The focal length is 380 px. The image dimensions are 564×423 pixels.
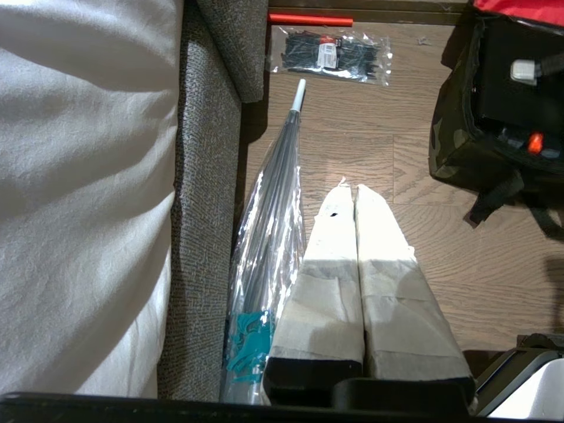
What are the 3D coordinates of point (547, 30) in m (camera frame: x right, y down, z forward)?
(0.380, -0.260, 0.515)

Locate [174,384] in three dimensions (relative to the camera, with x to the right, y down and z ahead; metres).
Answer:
(-0.097, 0.158, 0.353)

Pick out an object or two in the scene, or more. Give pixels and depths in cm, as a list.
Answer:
- open camouflage bag (456, 146): 54.7 cm

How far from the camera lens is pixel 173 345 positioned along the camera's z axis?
0.35m

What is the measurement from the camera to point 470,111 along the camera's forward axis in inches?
20.50

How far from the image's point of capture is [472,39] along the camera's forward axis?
542 millimetres

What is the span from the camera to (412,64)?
722 millimetres

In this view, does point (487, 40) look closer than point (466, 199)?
Yes

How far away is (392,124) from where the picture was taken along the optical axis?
702 millimetres

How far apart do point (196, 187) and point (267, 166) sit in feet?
0.98

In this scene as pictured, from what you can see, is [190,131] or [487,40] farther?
[487,40]

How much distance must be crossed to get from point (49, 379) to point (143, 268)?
103 millimetres

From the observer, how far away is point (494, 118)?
1.654ft

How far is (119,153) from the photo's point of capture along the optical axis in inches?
10.13

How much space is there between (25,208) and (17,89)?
5.3 cm

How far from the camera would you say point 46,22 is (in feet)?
0.63

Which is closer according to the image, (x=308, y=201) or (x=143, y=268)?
(x=143, y=268)

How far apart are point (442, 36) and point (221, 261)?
611 mm
